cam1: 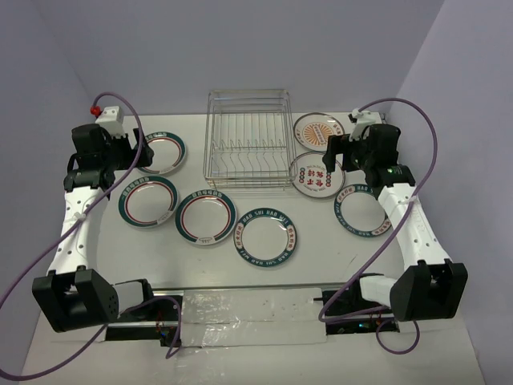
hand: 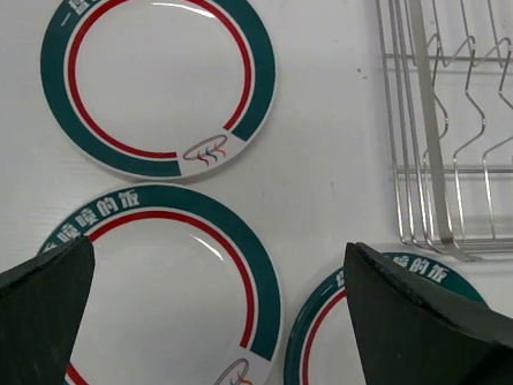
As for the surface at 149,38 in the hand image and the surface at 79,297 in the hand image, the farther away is the surface at 149,38 in the hand image.
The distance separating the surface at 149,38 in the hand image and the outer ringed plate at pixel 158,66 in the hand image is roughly 1 inch.
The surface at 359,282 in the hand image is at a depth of 5 inches.
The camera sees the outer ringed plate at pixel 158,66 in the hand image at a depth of 15 inches.
